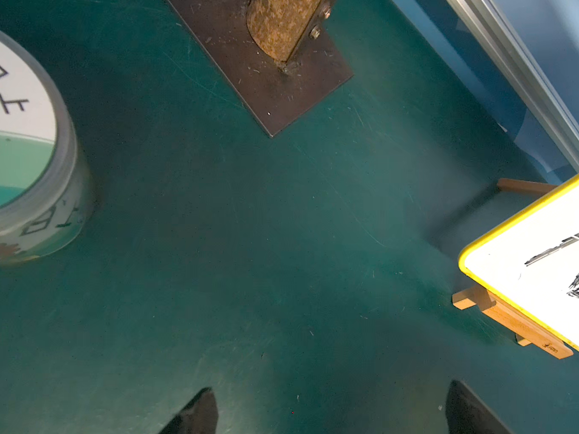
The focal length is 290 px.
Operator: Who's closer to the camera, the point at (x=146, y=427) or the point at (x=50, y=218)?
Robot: The point at (x=50, y=218).
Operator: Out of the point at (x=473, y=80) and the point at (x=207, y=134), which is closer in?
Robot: The point at (x=207, y=134).
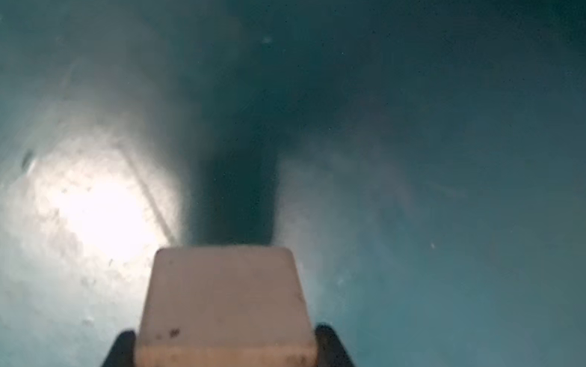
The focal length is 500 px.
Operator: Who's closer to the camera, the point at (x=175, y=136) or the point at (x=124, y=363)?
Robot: The point at (x=124, y=363).
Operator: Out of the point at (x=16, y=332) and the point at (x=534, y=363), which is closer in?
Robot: The point at (x=16, y=332).
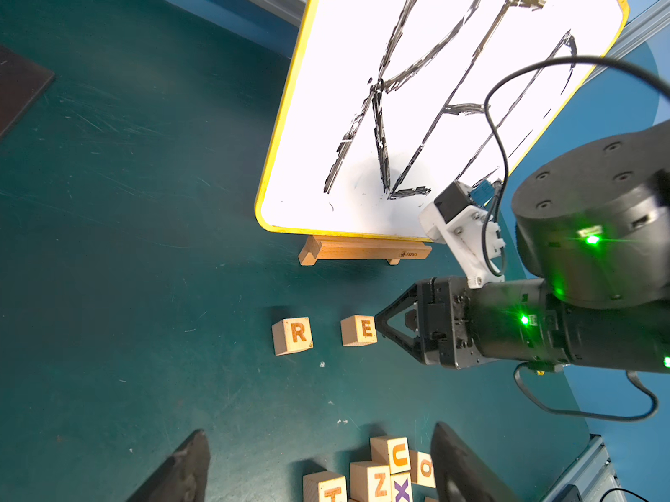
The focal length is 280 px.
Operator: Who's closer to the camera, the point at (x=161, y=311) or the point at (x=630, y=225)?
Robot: The point at (x=630, y=225).
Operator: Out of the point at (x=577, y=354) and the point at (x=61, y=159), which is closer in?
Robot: The point at (x=577, y=354).
